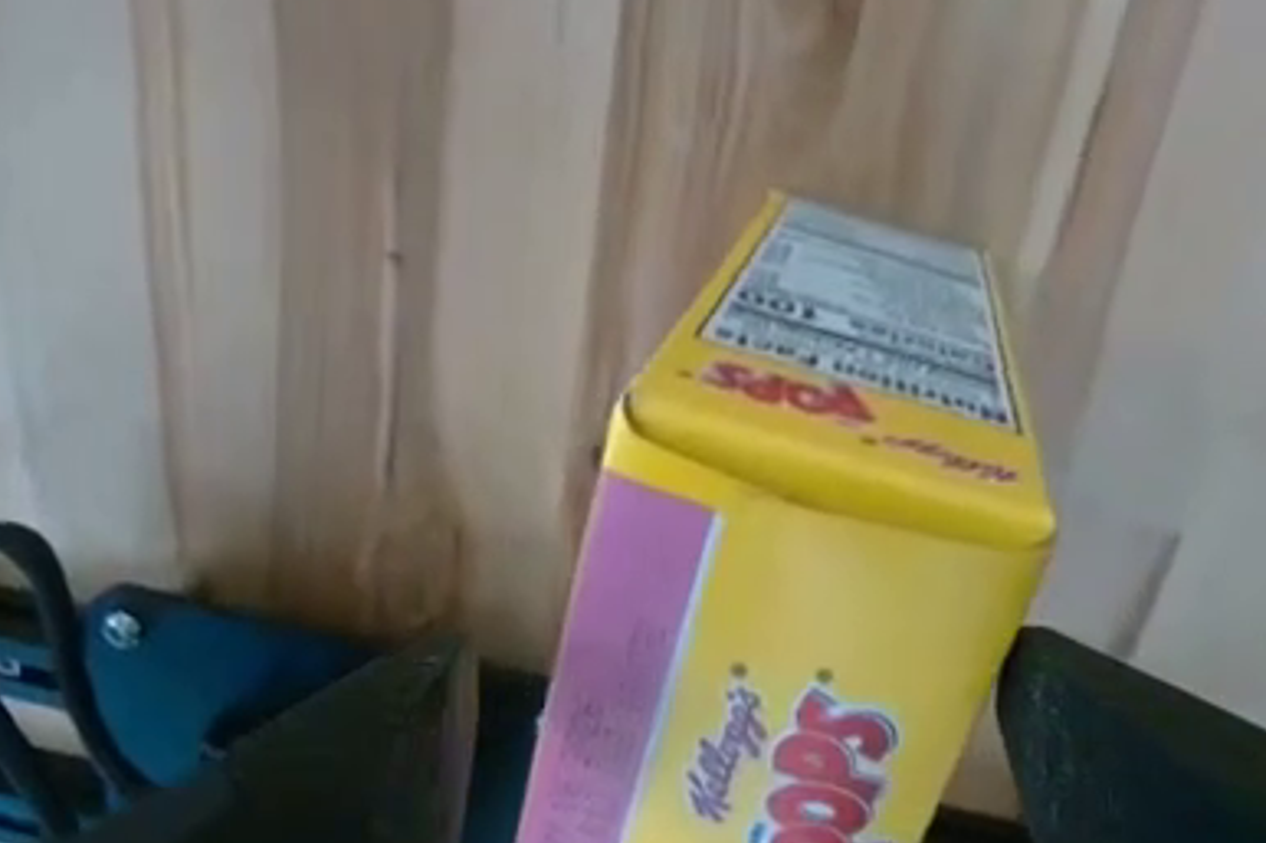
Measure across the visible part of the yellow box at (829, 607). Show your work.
True span ~ 4.3 cm
Edge pixels: (589, 525), (995, 665)
Span in the image = sqrt((995 - 589)**2 + (665 - 525)**2) = 429 px
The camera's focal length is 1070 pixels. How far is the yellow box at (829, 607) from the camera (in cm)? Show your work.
Depth = focal length * true span / span in the image = 1070 * 4.3 / 429 = 10.7 cm
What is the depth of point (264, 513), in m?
0.261
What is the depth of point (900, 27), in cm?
19.3
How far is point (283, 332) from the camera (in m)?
0.239
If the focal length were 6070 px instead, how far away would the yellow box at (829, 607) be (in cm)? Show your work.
Depth = focal length * true span / span in the image = 6070 * 4.3 / 429 = 60.8 cm
